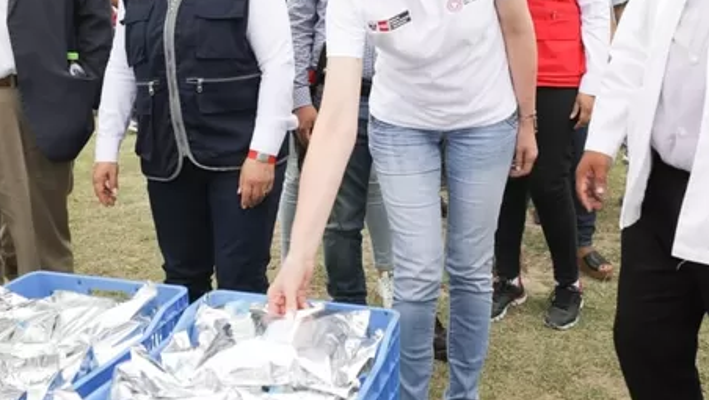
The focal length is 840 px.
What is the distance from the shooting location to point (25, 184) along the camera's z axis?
10.2 feet

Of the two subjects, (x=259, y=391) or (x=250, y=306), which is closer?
(x=259, y=391)

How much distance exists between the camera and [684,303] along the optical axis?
2.02 m

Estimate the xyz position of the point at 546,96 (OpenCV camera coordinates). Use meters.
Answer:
(0.80, -0.43, 3.38)

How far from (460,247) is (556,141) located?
112 cm

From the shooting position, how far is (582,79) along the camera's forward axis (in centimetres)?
334

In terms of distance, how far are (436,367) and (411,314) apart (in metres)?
0.97

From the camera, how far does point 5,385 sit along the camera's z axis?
173 centimetres

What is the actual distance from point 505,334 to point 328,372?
6.68 feet

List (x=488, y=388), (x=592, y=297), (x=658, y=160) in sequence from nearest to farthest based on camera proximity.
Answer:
(x=658, y=160) < (x=488, y=388) < (x=592, y=297)

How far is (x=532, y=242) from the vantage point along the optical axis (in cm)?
481

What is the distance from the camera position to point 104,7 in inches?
123

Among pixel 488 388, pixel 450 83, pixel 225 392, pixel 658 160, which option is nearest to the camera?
pixel 225 392

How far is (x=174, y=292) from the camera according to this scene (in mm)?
2138

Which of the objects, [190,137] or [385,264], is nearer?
[190,137]

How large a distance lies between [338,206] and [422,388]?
2.84 ft

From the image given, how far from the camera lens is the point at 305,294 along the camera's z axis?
1.96m

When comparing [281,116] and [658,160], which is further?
[281,116]

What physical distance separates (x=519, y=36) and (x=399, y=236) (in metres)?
0.69

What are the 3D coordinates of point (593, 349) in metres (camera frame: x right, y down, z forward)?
(0.99, 0.61, 3.43)

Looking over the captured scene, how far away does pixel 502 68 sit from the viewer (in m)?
2.44

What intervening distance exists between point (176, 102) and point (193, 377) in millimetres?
1122

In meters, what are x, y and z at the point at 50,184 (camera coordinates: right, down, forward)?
(-1.09, -0.07, 3.18)
